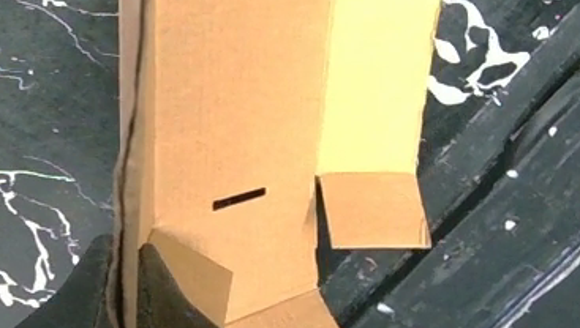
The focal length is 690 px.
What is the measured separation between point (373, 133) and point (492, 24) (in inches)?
2.79

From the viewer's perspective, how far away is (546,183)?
379mm

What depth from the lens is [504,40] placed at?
13.19 inches

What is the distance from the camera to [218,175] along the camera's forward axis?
0.28 m

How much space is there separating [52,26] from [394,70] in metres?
0.15

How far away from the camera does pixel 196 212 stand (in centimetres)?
27.9

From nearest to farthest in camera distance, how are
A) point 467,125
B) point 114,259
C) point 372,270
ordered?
point 114,259
point 467,125
point 372,270

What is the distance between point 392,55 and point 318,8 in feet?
0.14

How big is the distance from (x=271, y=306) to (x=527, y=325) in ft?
0.55

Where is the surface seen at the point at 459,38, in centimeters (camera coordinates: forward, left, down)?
(32.9, -7.3, -5.6)

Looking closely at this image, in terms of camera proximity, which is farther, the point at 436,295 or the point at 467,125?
the point at 436,295

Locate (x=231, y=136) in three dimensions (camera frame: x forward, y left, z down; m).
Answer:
(0.280, 0.024, -0.011)

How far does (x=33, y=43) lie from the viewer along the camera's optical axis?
0.28 m

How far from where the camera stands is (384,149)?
327 mm

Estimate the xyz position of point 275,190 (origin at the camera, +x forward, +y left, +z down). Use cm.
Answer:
(30.6, 0.7, 1.1)

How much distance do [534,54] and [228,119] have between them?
154 mm

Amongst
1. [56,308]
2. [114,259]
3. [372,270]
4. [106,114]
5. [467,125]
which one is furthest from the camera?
[372,270]

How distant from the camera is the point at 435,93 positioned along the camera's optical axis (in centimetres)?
33.9

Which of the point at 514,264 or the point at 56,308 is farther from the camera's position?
the point at 514,264

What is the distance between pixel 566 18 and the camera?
34.0cm

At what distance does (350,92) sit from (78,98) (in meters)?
0.12

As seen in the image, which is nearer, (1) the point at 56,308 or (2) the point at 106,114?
(1) the point at 56,308

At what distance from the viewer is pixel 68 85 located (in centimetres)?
29.3
